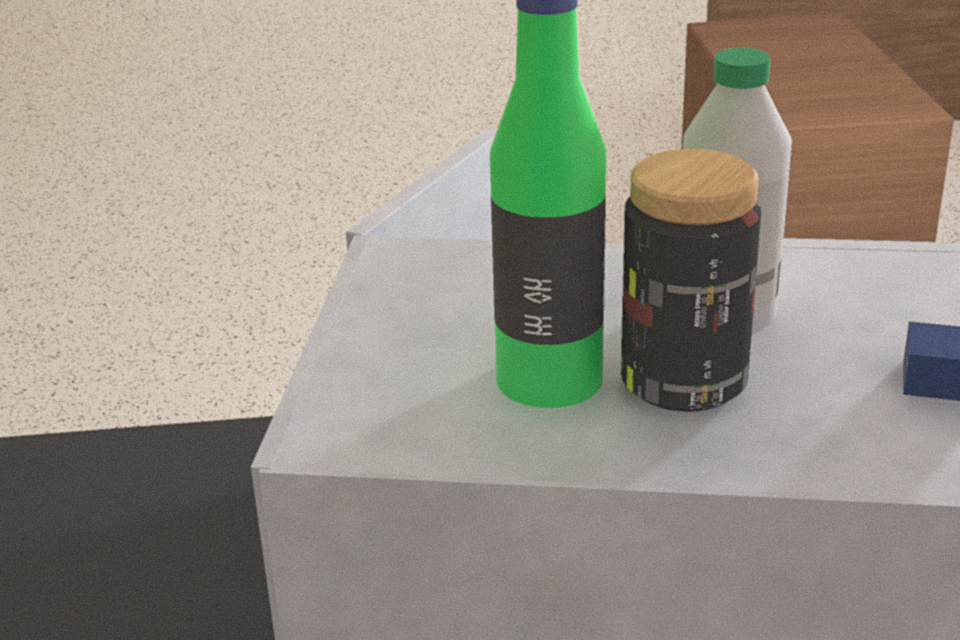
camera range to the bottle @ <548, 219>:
27.2 inches.
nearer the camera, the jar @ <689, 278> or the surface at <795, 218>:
The jar @ <689, 278>.
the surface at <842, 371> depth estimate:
30.4 inches.
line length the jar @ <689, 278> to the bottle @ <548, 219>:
3.0 inches.
